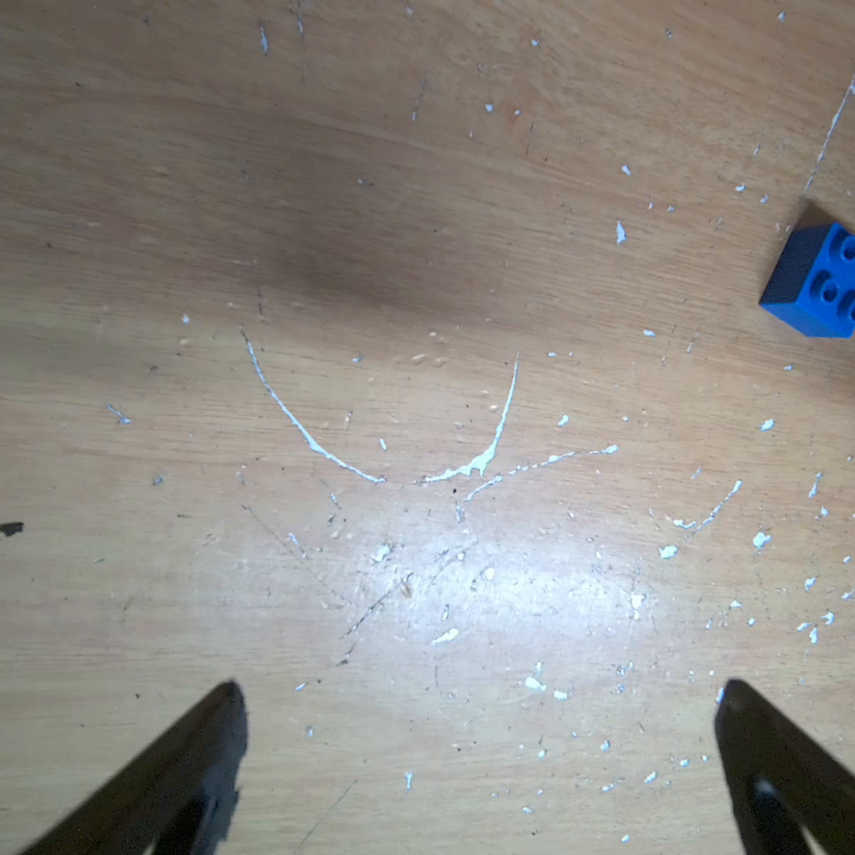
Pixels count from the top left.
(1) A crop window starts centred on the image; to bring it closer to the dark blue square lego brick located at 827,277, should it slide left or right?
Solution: right
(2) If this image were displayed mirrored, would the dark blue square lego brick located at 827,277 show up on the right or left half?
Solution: left
